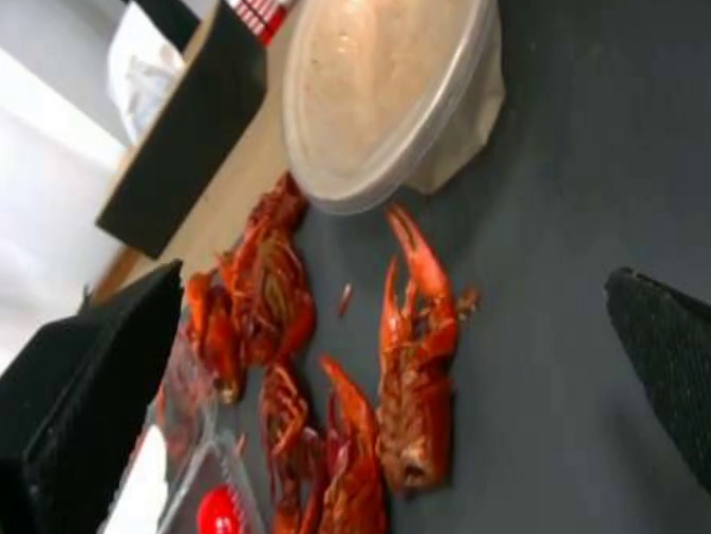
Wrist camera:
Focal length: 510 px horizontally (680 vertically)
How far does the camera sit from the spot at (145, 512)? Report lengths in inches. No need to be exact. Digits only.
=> 14
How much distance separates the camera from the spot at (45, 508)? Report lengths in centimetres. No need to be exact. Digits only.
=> 7
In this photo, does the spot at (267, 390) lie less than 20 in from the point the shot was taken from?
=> yep
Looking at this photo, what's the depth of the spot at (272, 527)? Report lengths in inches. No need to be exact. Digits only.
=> 10
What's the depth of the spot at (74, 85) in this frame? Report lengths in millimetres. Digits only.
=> 661
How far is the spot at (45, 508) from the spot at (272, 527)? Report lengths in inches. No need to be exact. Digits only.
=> 8
